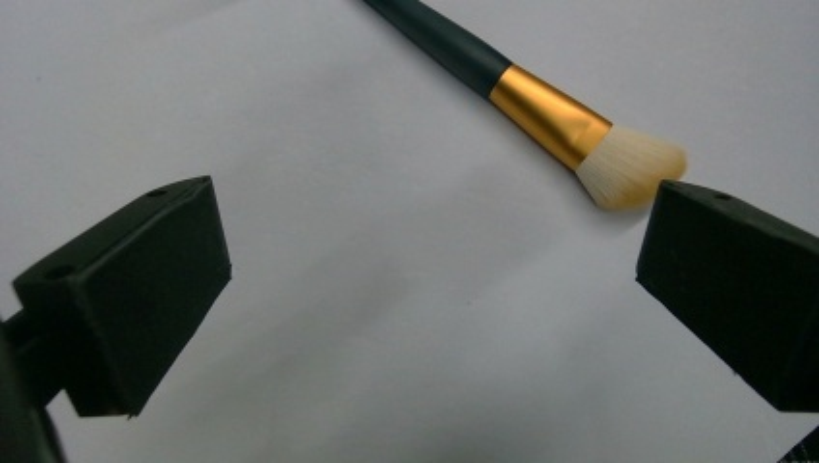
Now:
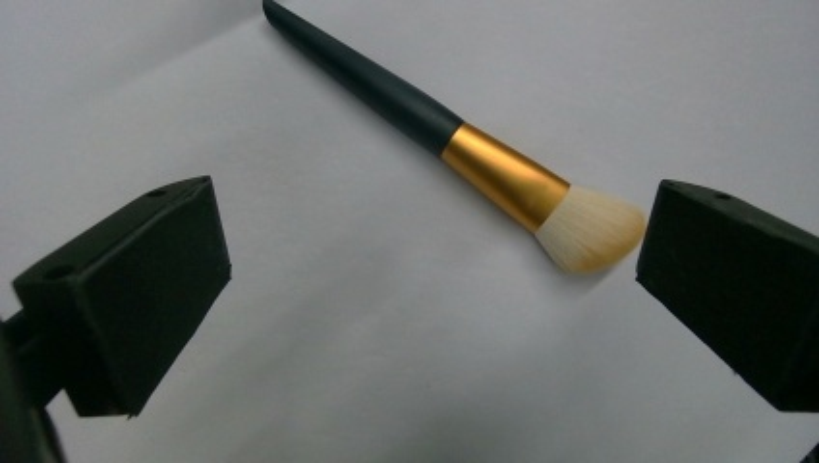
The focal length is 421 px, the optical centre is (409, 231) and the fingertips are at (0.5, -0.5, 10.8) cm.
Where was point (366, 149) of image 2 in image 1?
[416, 88]
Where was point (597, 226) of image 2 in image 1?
[639, 163]
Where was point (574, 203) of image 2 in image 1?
[616, 142]
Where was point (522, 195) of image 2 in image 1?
[565, 133]
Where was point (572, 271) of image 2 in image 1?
[611, 208]
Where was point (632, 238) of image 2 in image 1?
[674, 172]
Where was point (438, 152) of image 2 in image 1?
[486, 94]
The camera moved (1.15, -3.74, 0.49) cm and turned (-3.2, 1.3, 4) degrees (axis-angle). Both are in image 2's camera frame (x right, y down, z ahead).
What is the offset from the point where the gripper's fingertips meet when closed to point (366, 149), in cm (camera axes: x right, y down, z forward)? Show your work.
Match in image 1: (416, 88)
Lens distortion: small
Without the rotation = (416, 88) rotated by (3.2, -1.3, -4) degrees = (395, 61)
Parallax in y = 61 - 149 = -88 px
Pixels from centre = 61 - 231 = -170 px
Depth = (focal length · move down - pixels from centre · move ahead) / parallax = (421 · (-3.74) - (-170) · 0.49) / (-88) = (-1574.54 - (-83.3)) / (-88) = -1491.24 / (-88) = 16.9 cm
Right of the camera = (x - centre x) · depth / focal length = (366 - 409) · 16.9 / 421 = -1.7 cm
Down from the camera = (y - centre y) · depth / focal length = (149 - 231) · 16.9 / 421 = -3.3 cm
From the fingertips = (right, down, depth) - fingertips = (-1.7, -3.3, 16.9) - (0.5, -0.5, 10.8) = (-2.2, -2.8, 6.1) cm
Between the fingers? no
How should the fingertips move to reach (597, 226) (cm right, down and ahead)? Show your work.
Match in image 1: (639, 163)
Lens distortion: small
Without the rotation = (639, 163) rotated by (3.2, -1.3, -4) degrees = (623, 124)
Parallax in y = 124 - 226 = -102 px
Pixels from centre = 124 - 231 = -107 px
Depth = (focal length · move down - pixels from centre · move ahead) / parallax = (421 · (-3.74) - (-107) · 0.49) / (-102) = (-1574.54 - (-52.43)) / (-102) = -1522.11 / (-102) = 14.9 cm
Right of the camera = (x - centre x) · depth / focal length = (597 - 409) · 14.9 / 421 = 6.7 cm
Down from the camera = (y - centre y) · depth / focal length = (226 - 231) · 14.9 / 421 = -0.2 cm
From the fingertips = (right, down, depth) - fingertips = (6.7, -0.2, 14.9) - (0.5, -0.5, 10.8) = (6.2, 0.3, 4.1) cm
Between the fingers? no
